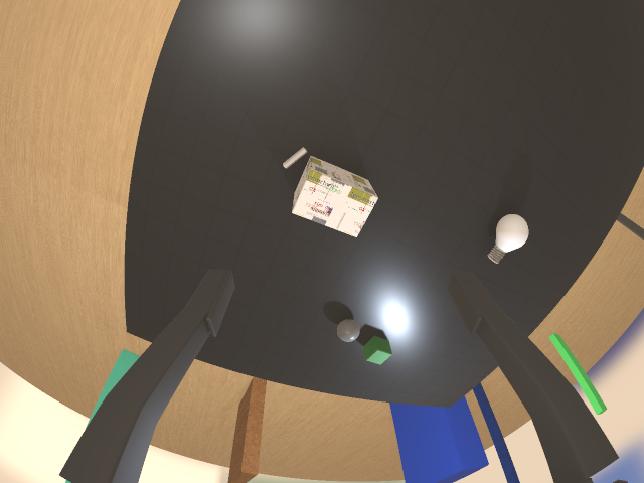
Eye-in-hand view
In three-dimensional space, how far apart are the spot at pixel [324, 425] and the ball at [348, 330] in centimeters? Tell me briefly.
approx 239.5 cm
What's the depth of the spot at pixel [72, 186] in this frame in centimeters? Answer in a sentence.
It's roughly 113.2 cm from the lens.
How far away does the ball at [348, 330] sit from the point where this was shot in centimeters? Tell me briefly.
50.4 cm from the camera.
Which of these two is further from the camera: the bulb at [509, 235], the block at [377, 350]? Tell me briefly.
Farther: the block
